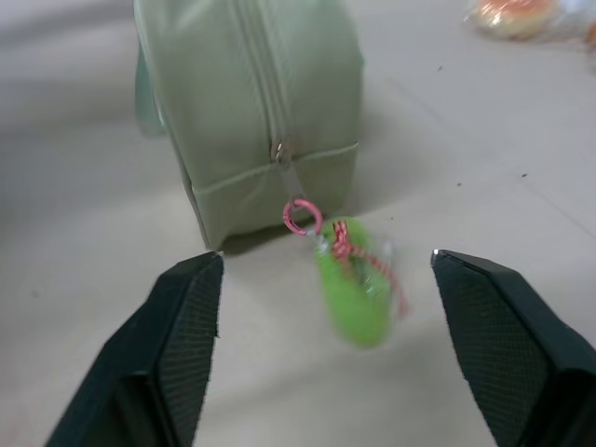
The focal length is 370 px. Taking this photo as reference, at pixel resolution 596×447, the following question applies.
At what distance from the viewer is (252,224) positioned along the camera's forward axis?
21.0cm

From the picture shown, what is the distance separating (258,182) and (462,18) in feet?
1.254

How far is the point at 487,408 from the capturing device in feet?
0.245

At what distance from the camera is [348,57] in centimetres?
17.1

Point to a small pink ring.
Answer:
[300,217]

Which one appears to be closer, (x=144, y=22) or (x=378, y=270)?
(x=144, y=22)

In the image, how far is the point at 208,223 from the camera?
19.9 cm

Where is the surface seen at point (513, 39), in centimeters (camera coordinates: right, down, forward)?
(24.0, -19.8, 38.9)

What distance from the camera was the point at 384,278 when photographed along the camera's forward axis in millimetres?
204

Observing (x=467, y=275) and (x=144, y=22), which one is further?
(x=144, y=22)

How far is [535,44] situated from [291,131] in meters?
0.359

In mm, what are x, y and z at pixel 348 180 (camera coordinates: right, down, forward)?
(34, -25, 214)

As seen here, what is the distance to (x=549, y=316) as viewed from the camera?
0.216 ft

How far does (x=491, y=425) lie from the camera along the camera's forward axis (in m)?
0.074

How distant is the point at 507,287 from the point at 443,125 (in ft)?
0.880

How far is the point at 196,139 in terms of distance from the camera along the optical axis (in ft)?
0.547

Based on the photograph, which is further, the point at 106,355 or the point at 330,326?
the point at 330,326
